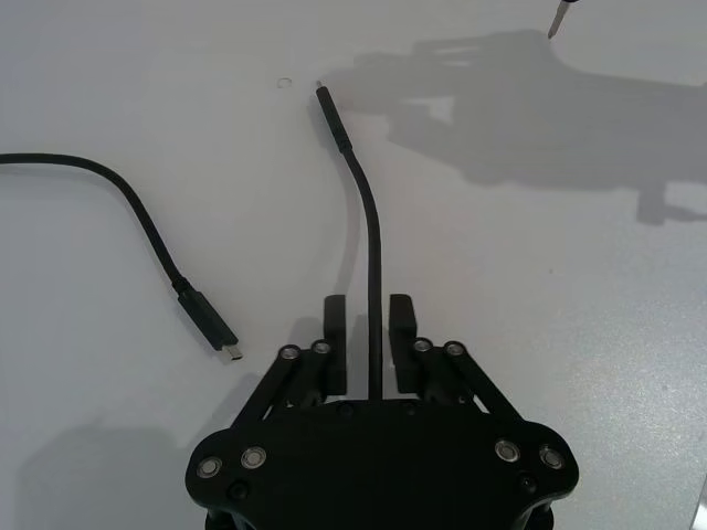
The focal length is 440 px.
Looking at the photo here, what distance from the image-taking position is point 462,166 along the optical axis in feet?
0.71

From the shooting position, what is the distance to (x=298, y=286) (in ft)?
0.61

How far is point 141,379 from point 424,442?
0.12 metres

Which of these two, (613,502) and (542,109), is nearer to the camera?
(613,502)

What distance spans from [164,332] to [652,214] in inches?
9.02

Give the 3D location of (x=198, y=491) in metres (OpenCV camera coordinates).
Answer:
(-0.033, 0.048, 0.092)

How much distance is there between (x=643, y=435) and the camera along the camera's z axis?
0.537 ft

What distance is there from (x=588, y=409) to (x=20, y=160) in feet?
0.87

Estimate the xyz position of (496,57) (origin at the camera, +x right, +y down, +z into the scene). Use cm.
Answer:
(8.5, -12.4, 25.5)

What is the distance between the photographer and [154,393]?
162 millimetres

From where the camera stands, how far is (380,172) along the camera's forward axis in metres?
0.21

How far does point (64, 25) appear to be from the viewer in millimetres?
239

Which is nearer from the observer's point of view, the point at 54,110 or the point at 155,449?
the point at 155,449

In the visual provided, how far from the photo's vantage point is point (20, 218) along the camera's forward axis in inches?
7.48

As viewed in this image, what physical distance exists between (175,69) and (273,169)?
0.290 ft

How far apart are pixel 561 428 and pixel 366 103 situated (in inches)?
7.11

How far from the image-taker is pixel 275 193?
20.4 centimetres

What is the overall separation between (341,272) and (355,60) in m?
0.14

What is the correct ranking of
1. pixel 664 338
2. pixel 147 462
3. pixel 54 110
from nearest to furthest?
pixel 147 462
pixel 664 338
pixel 54 110

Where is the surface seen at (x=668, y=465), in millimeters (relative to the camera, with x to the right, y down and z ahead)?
(117, 74, 160)

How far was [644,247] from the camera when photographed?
0.656 feet

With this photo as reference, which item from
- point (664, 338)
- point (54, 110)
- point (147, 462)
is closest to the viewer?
point (147, 462)
